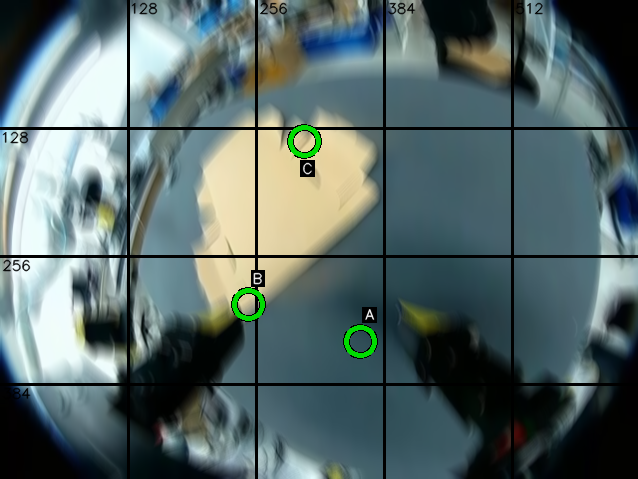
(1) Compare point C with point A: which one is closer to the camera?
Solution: Point A.
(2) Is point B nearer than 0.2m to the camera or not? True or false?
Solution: False.
